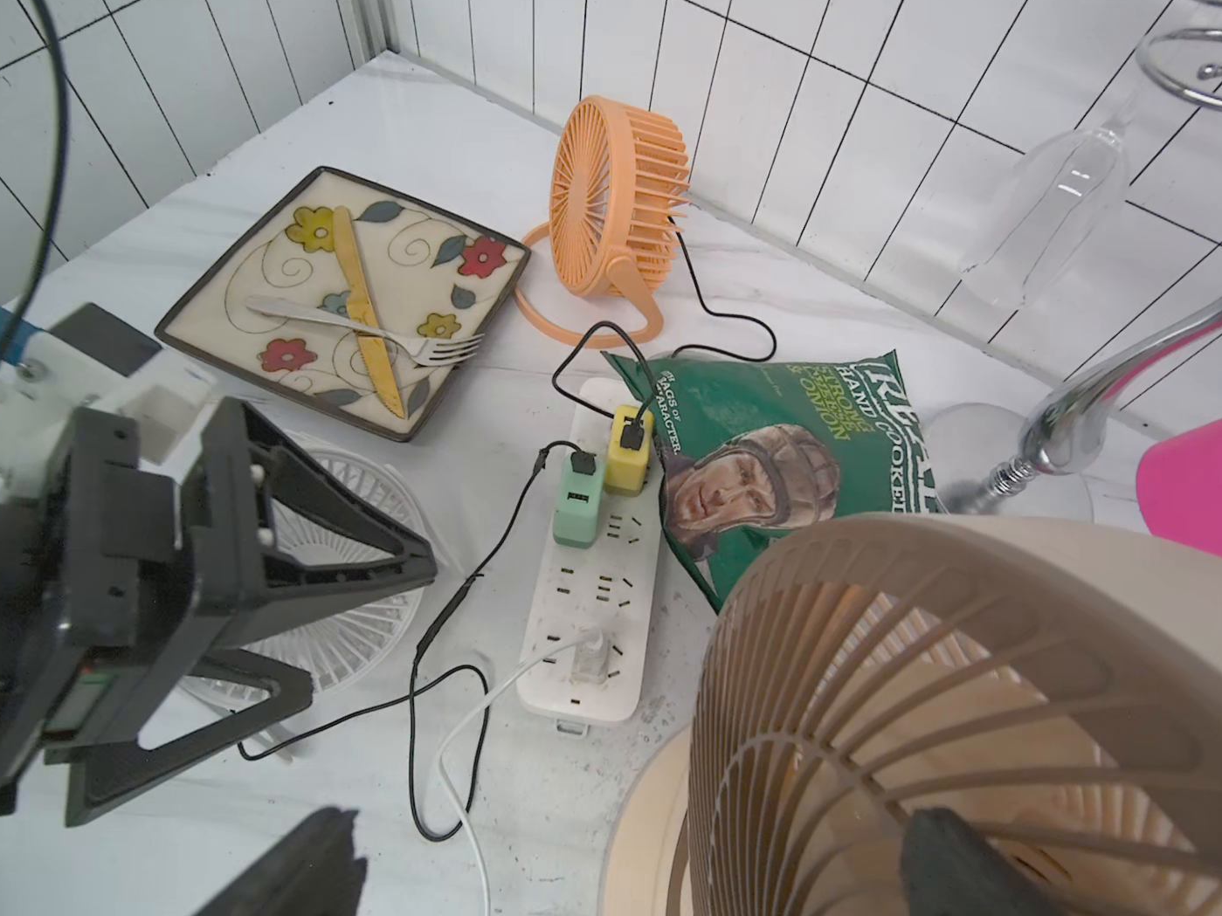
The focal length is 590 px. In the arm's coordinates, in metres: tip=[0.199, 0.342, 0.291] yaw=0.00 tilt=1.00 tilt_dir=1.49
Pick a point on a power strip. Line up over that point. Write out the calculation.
Power strip: at (590, 597)
Going straight down, the gripper lands at: (584, 861)
Gap right in the image: about -0.005 m
Gap up in the image: about 0.135 m
Image right, in the arm's axes = (cos(yaw), sin(yaw)) = (cos(0.00), sin(0.00)) = (1.000, 0.000)
Image up, in the arm's axes = (-sin(yaw), cos(yaw)) = (0.000, 1.000)
Move = gap right * image right + gap up * image up = -0.005 * (1.000, 0.000) + 0.135 * (0.000, 1.000) = (-0.005, 0.135) m
Target = tip + move = (0.199, 0.342) + (-0.005, 0.135) = (0.194, 0.477) m
Distance to move = sqrt((-0.005)^2 + 0.135^2) = 0.135 m
Lined up before moving (within 0.02 m)? 0.135 >= 0.02, so no
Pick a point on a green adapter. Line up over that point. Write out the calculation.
Green adapter: at (577, 510)
Going straight down, the gripper lands at: (584, 861)
Gap right in the image: about -0.016 m
Gap up in the image: about 0.169 m
Image right, in the arm's axes = (cos(yaw), sin(yaw)) = (cos(0.00), sin(0.00)) = (1.000, 0.000)
Image up, in the arm's axes = (-sin(yaw), cos(yaw)) = (0.000, 1.000)
Move = gap right * image right + gap up * image up = -0.016 * (1.000, 0.000) + 0.169 * (0.000, 1.000) = (-0.016, 0.169) m
Target = tip + move = (0.199, 0.342) + (-0.016, 0.169) = (0.183, 0.511) m
Distance to move = sqrt((-0.016)^2 + 0.169^2) = 0.170 m
Lined up before moving (within 0.02 m)? 0.170 >= 0.02, so no
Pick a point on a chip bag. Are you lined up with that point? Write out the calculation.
Chip bag: at (765, 453)
Going straight down, the gripper lands at: (584, 861)
Gap right in the image: about 0.098 m
Gap up in the image: about 0.207 m
Image right, in the arm's axes = (cos(yaw), sin(yaw)) = (cos(0.00), sin(0.00)) = (1.000, 0.000)
Image up, in the arm's axes = (-sin(yaw), cos(yaw)) = (0.000, 1.000)
Move = gap right * image right + gap up * image up = 0.098 * (1.000, 0.000) + 0.207 * (0.000, 1.000) = (0.098, 0.207) m
Target = tip + move = (0.199, 0.342) + (0.098, 0.207) = (0.297, 0.549) m
Distance to move = sqrt(0.098^2 + 0.207^2) = 0.229 m
Lined up (within 0.02 m)? 0.229 >= 0.02, so no
